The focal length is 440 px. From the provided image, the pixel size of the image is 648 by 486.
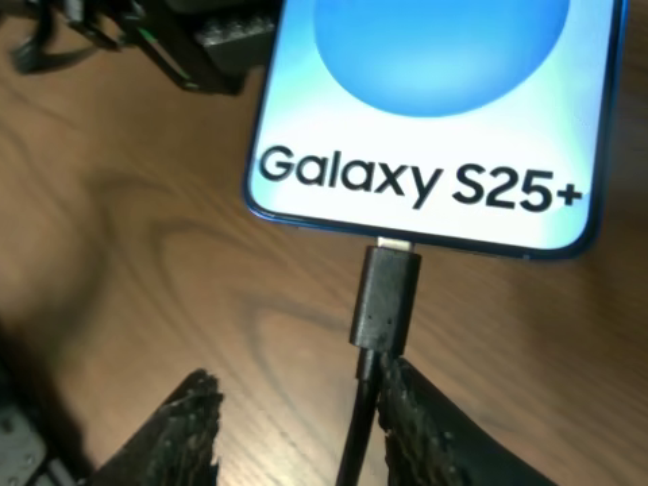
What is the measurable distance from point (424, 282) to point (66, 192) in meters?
0.342

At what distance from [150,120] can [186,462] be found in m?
0.399

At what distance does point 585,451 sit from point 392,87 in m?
0.237

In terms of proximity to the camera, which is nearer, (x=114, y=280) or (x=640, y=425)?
(x=640, y=425)

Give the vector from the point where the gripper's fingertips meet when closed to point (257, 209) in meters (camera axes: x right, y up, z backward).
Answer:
(-0.007, 0.042, -0.008)

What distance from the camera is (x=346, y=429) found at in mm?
276

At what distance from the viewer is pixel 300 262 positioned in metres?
0.319

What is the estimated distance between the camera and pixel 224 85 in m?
0.142

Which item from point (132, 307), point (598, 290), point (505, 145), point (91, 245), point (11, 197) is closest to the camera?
point (505, 145)

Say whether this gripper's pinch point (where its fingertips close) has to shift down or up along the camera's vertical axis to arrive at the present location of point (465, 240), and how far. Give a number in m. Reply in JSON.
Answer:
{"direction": "up", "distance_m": 0.035}

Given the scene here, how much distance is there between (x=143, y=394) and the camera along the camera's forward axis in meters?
0.316

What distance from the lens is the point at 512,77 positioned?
9.6 centimetres

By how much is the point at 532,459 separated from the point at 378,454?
3.27 inches

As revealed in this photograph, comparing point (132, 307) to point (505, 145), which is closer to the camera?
point (505, 145)

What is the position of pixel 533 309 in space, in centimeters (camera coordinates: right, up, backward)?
(12.3, -4.0, -27.1)

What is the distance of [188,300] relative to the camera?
33.2 centimetres

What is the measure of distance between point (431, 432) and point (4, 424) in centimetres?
36.4

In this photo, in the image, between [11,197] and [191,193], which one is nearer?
[191,193]

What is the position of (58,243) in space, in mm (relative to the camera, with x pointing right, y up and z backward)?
(-246, -1, -384)

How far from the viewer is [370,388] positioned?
3.87 inches

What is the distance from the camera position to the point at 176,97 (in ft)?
1.322

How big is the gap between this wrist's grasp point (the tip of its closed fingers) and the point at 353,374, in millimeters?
199

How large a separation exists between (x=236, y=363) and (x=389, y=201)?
0.242 m

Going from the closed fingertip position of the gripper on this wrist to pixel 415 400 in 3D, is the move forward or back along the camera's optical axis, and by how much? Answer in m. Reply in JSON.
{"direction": "back", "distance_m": 0.017}

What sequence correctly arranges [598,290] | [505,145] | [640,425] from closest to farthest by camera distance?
[505,145], [640,425], [598,290]

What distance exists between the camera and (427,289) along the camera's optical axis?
0.290 m

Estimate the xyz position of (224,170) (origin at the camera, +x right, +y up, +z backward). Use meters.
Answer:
(-0.084, 0.061, -0.362)
